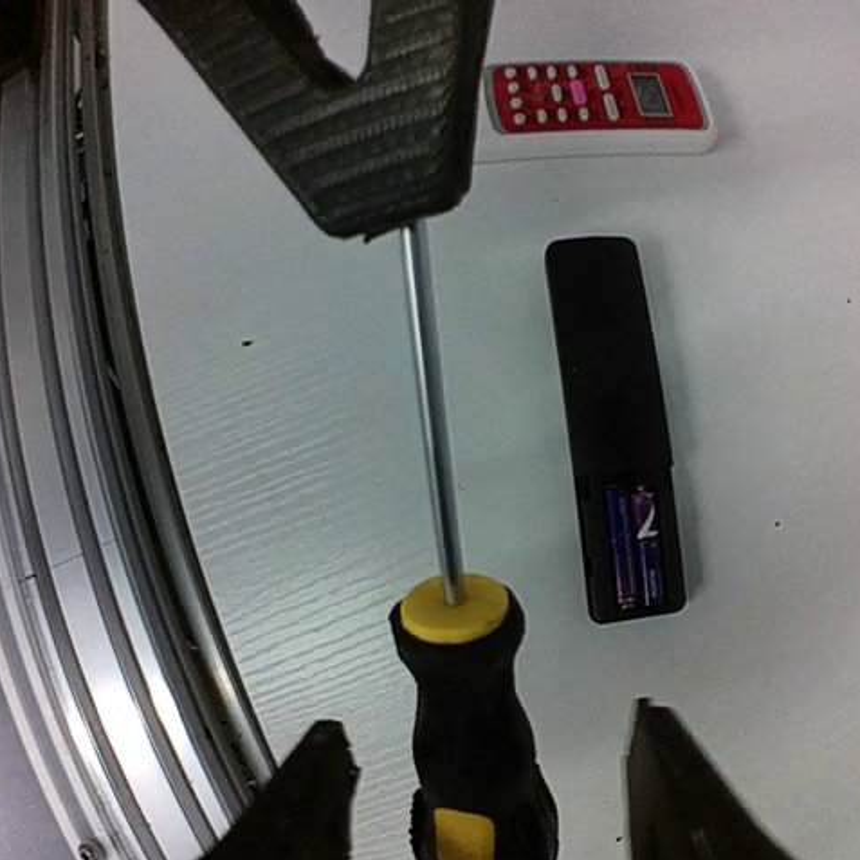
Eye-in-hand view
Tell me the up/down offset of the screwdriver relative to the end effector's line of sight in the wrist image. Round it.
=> Shift 1 inch up to line up.
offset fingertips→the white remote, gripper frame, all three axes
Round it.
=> 2 inches to the right, 4 inches up and 9 inches forward, relative to the hand.
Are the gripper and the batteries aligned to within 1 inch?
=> No.
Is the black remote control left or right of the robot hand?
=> It's right for the black remote control.
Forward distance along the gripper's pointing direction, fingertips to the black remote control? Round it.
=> Estimated 6 inches.
